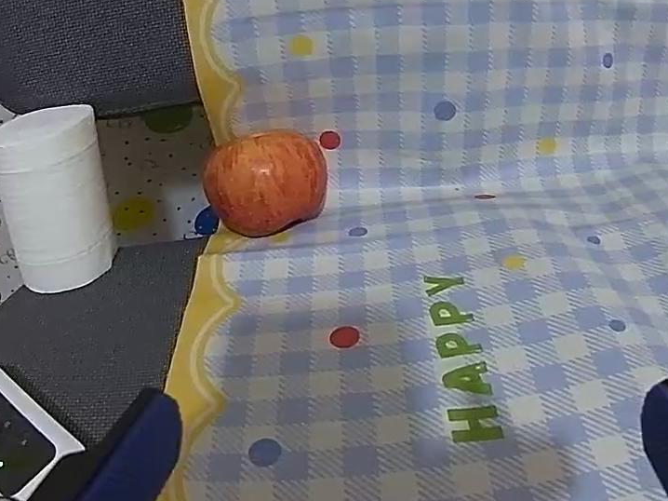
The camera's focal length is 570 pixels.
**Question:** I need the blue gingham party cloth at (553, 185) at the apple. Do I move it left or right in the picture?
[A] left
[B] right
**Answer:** [A]

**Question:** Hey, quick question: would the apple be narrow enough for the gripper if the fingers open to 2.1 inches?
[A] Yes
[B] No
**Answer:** [B]

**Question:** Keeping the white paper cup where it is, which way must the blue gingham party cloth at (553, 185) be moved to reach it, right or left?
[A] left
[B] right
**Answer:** [A]

